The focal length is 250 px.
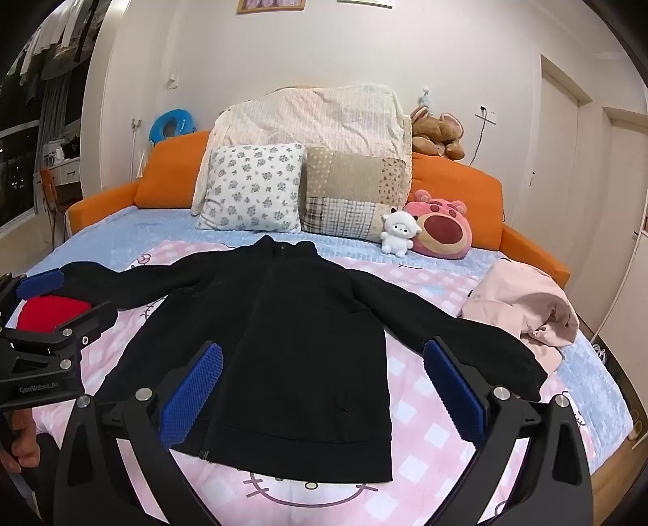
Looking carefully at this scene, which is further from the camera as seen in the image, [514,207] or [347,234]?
[514,207]

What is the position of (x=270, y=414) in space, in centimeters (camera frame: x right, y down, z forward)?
(-7.8, 20.7, 30.5)

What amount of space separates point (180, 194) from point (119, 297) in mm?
721

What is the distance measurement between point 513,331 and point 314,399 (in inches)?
17.24

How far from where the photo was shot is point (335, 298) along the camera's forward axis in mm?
557

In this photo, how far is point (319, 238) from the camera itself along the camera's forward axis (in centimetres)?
94.5

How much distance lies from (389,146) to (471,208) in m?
0.502

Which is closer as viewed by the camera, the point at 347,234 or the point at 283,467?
the point at 283,467

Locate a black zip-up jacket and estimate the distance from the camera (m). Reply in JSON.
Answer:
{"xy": [292, 356], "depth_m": 0.406}

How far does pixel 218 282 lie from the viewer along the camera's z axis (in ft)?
1.795

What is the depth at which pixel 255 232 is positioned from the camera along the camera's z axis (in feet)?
3.010

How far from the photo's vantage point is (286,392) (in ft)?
1.122

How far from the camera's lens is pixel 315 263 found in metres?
0.693

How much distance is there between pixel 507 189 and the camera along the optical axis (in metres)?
1.283

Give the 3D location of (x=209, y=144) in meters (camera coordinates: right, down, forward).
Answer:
(-0.543, -0.585, 0.980)

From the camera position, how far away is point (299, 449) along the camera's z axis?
263 millimetres

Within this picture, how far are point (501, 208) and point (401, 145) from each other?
643 mm

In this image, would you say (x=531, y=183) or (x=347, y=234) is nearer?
(x=347, y=234)
